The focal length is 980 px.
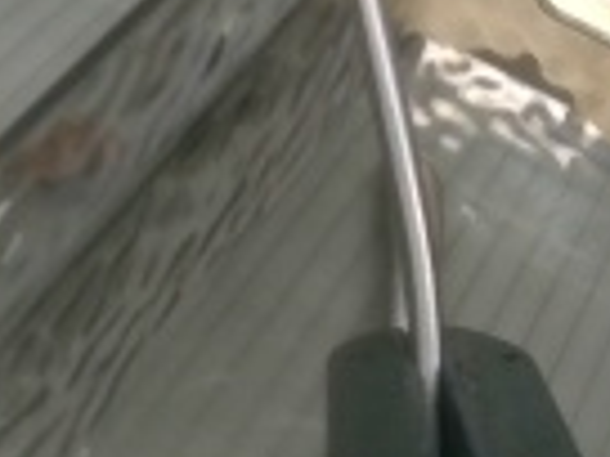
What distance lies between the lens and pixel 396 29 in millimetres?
321

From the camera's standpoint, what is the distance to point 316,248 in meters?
0.27

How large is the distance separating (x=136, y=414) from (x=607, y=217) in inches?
6.09

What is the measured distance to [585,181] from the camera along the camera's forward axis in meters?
0.30

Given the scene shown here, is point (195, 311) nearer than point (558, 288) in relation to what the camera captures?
Yes

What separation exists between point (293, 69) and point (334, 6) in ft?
0.06

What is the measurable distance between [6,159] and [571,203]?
17.9 centimetres

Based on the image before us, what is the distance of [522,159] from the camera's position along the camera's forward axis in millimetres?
303

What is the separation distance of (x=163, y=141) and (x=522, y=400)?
0.575ft

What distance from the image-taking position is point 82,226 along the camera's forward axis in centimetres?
23.1

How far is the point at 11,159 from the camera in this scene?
0.590 ft

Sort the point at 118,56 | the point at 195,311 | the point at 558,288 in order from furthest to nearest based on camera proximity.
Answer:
1. the point at 558,288
2. the point at 195,311
3. the point at 118,56

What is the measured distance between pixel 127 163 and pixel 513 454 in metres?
0.17

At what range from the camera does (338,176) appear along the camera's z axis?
28.4cm

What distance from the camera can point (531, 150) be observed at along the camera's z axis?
1.005 ft

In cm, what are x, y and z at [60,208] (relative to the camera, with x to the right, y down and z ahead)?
(-5.2, -0.4, 21.2)

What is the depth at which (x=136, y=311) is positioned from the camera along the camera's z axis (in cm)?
21.0

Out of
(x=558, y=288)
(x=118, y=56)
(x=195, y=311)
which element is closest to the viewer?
(x=118, y=56)

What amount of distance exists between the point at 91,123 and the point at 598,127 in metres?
0.18

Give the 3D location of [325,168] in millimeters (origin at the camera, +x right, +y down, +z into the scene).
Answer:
(6, -17, 284)

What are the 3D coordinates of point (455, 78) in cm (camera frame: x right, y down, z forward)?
(4.8, -4.7, 31.8)
